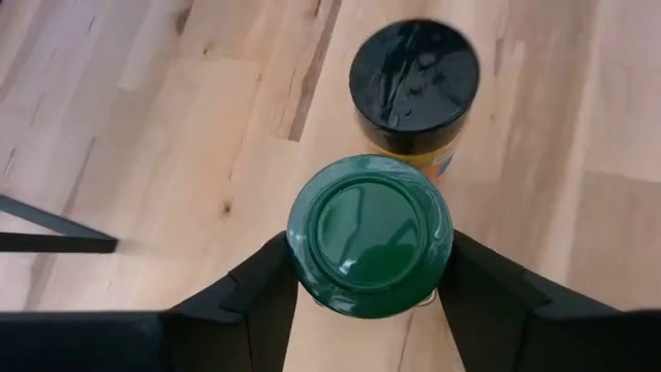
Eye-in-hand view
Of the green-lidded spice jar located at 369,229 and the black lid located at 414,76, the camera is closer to the green-lidded spice jar.
